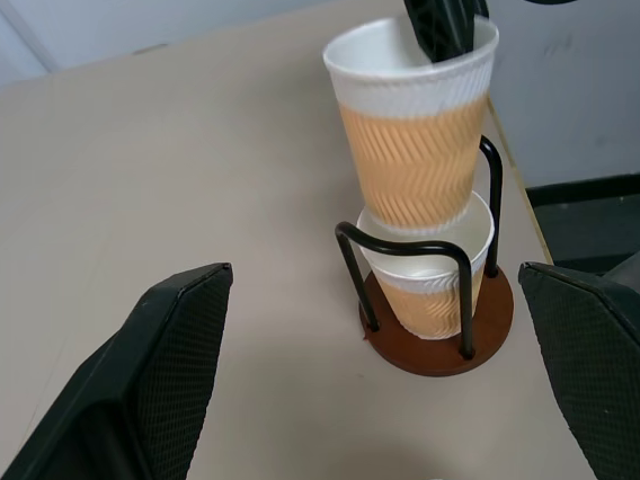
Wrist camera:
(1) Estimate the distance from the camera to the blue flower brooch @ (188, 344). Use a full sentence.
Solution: I can't answer that: there isn't a blue flower brooch in the photo.
(2) Could you figure out which of the paper cups @ (415, 120) and the surface at (603, 370) is farther away? Tell me briefly.
Solution: The more distant is the paper cups @ (415, 120).
